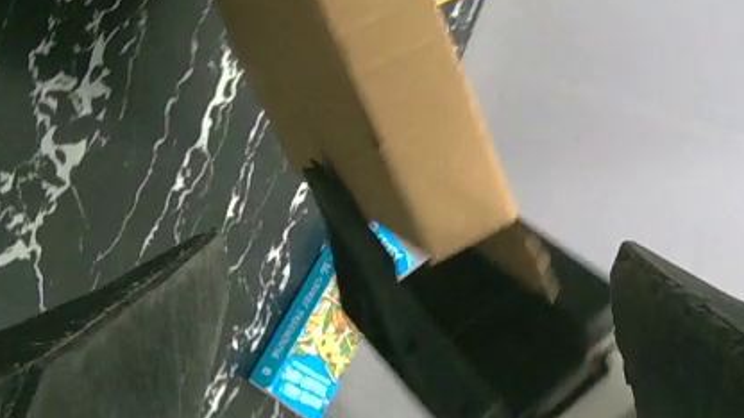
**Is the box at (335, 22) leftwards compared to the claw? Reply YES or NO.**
YES

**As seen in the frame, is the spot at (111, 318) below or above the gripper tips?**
below

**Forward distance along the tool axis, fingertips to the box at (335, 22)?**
0.073 m

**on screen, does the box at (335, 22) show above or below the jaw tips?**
above

